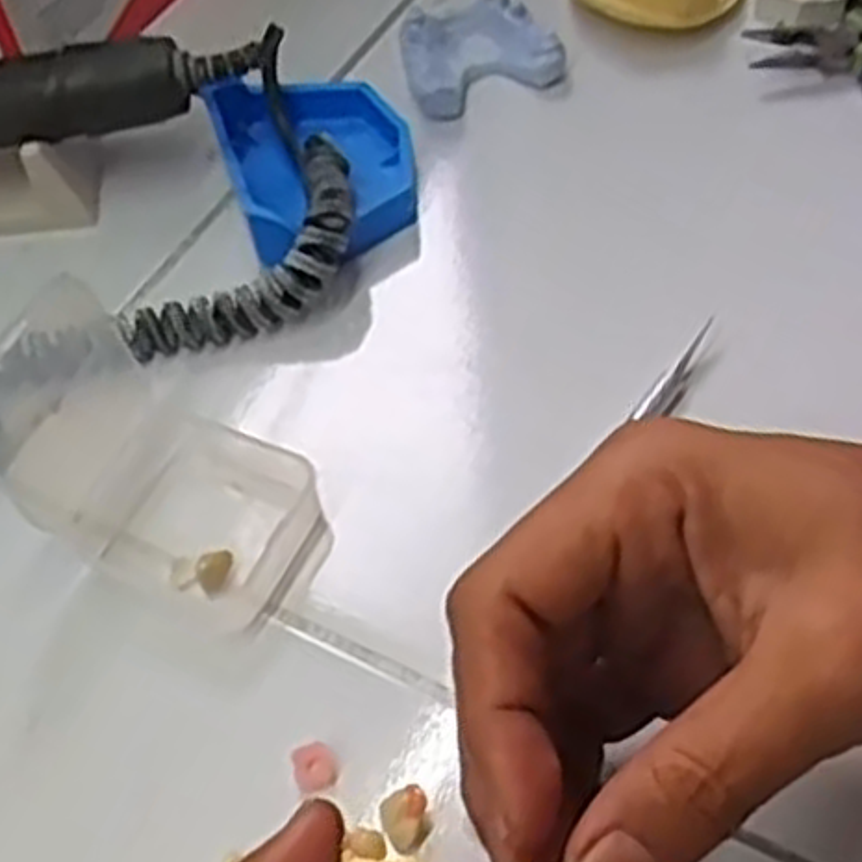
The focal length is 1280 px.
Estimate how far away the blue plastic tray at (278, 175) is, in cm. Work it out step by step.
Edges: (224, 164), (416, 164)
True span ≈ 6.7 cm
Apparent span = 416 − 224 = 192 px
Depth = focal length × true span / apparent span = 1280 × 6.7 / 192 = 44.7 cm
